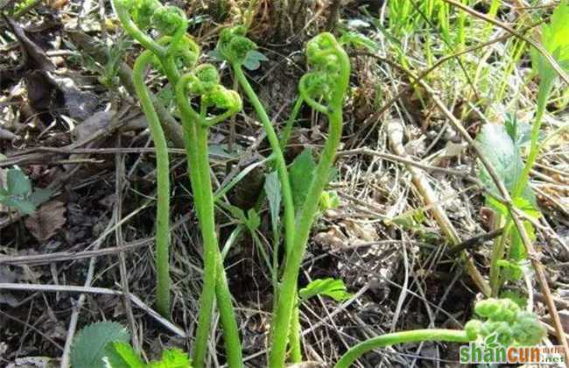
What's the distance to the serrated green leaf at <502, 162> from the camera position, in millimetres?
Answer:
835 millimetres
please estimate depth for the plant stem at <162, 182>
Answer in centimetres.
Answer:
72 centimetres
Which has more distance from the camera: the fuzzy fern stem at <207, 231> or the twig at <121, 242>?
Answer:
the twig
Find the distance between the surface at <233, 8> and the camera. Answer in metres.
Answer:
0.98 metres
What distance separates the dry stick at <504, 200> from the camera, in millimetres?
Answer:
765 millimetres
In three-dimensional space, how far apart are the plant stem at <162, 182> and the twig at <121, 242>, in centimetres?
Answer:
11 centimetres
